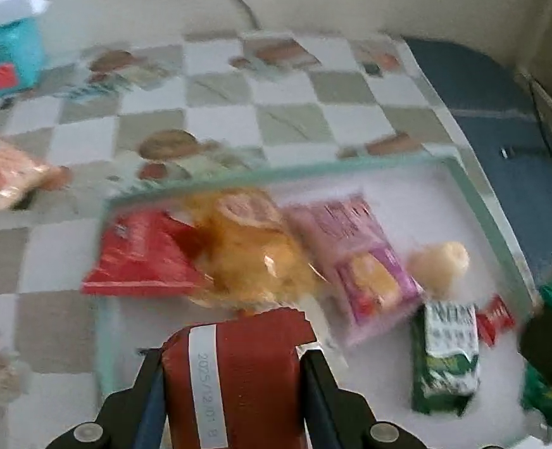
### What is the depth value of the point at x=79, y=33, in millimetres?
about 403 millimetres

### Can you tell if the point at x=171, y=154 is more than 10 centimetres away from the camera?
yes

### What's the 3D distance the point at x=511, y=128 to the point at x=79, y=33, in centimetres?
about 55 centimetres

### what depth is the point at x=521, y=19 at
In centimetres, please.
about 48 centimetres

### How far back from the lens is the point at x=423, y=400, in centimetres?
about 21 centimetres

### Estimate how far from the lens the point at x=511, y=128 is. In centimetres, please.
about 41 centimetres

